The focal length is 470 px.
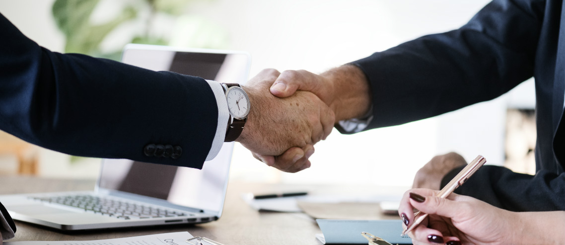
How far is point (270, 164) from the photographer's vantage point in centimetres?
102

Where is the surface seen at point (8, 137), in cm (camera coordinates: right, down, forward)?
(-201, 11, 347)

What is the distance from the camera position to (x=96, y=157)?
682 mm

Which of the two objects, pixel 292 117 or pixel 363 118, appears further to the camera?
pixel 363 118

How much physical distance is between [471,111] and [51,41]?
377 cm

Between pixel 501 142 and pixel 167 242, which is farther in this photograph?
pixel 501 142

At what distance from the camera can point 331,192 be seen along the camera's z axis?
1441 millimetres

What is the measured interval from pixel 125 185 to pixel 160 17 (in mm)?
3306

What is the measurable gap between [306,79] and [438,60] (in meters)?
0.35

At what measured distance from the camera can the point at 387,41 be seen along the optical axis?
4.28 meters

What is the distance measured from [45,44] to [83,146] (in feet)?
12.7

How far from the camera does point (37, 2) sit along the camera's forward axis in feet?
13.1

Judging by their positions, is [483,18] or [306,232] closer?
[306,232]

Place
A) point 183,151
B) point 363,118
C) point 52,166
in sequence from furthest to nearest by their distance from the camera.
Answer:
point 52,166
point 363,118
point 183,151

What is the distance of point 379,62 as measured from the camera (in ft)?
3.67

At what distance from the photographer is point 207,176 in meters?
0.99

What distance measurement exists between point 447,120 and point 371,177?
88 centimetres

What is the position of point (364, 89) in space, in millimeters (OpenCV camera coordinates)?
(196, -79, 1126)

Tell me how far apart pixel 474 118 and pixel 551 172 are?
3785 mm

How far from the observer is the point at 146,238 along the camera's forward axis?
0.70m

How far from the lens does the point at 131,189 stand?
42.8 inches

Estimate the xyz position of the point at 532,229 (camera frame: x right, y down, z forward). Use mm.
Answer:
(330, 142, 624)

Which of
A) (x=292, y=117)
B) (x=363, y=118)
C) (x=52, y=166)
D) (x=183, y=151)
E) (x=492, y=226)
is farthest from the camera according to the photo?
(x=52, y=166)
